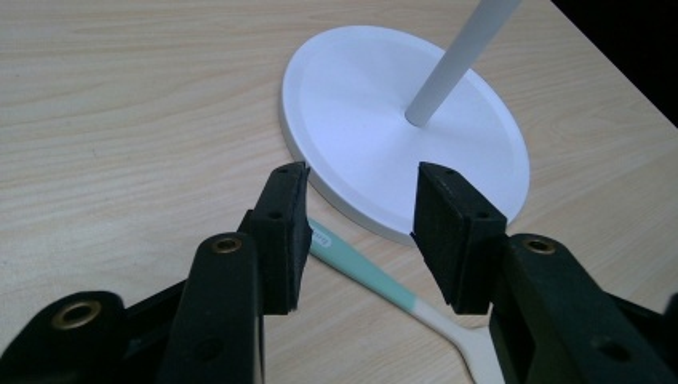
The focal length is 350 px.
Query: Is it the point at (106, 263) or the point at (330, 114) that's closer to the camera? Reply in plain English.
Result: The point at (106, 263).
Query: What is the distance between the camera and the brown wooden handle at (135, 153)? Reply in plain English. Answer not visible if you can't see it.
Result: not visible
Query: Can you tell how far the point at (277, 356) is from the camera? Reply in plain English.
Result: I'd say 0.170 meters.
